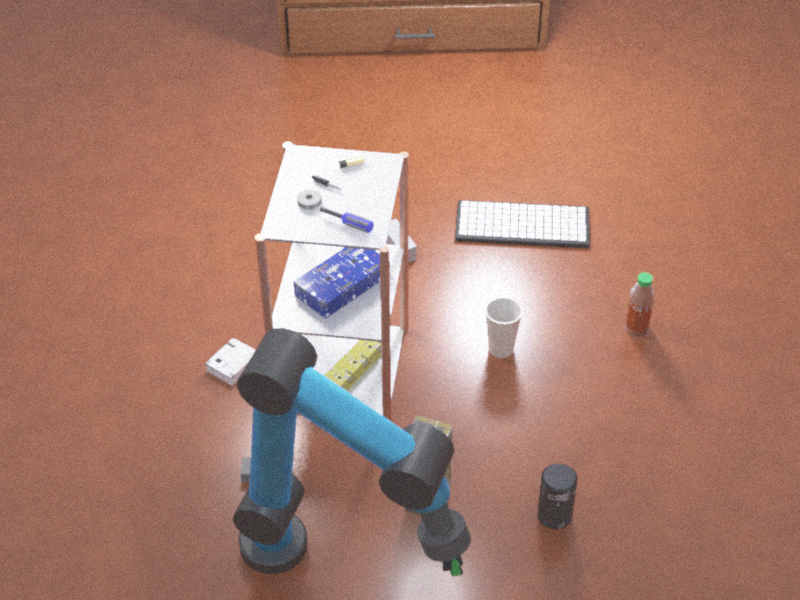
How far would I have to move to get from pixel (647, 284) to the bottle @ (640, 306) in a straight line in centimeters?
They're about 6 centimeters apart.
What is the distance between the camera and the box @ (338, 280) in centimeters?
I'd say 272 centimeters.
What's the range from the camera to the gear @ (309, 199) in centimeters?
Somewhere near 257 centimeters.
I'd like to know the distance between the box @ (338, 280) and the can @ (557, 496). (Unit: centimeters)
Roughly 58 centimeters in a straight line.
